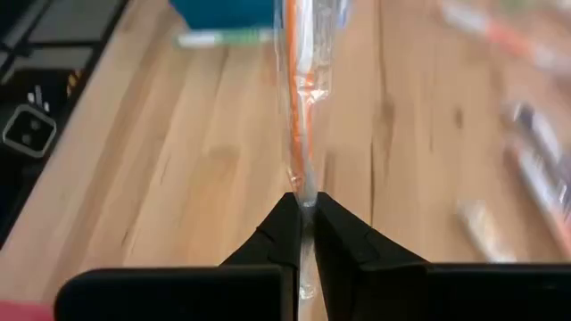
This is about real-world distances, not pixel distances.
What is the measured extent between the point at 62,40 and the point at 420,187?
231.4 cm

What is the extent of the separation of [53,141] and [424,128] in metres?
0.41

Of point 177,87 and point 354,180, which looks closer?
point 354,180

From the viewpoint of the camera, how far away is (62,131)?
35.1cm

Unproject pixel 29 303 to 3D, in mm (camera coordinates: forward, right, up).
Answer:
(264, -232, -133)

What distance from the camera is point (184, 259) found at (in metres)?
0.26

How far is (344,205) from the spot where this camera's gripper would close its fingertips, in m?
0.16

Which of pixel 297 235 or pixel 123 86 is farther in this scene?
pixel 123 86

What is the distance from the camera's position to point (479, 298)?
0.120 feet

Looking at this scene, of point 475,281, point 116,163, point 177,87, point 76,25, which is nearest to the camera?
point 475,281

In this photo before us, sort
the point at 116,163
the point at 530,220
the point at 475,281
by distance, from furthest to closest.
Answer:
the point at 116,163 > the point at 530,220 > the point at 475,281

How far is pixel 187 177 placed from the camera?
0.974 ft

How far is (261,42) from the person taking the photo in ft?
1.20

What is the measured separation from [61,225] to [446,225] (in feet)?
1.21

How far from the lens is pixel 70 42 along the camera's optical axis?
5.902 feet

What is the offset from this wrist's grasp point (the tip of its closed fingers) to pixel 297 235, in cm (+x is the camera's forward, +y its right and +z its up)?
(-3.6, -0.7, -0.1)

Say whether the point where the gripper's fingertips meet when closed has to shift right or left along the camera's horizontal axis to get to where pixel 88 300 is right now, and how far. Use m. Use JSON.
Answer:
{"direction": "left", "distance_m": 0.035}

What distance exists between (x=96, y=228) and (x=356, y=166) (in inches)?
10.37

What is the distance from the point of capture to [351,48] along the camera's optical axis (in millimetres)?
340

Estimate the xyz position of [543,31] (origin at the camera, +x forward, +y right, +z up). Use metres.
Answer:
(0.308, 0.279, 0.135)

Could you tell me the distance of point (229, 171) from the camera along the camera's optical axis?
0.962 ft

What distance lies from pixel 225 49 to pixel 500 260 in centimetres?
35.6

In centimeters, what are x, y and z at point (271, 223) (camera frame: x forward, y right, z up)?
(7.9, -0.3, -1.8)

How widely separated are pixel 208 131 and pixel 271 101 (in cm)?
7.7

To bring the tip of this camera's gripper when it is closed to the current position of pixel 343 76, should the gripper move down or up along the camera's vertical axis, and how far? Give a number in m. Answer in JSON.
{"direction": "up", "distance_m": 0.110}

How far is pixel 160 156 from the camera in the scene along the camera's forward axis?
314 mm

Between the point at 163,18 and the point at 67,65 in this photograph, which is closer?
the point at 163,18
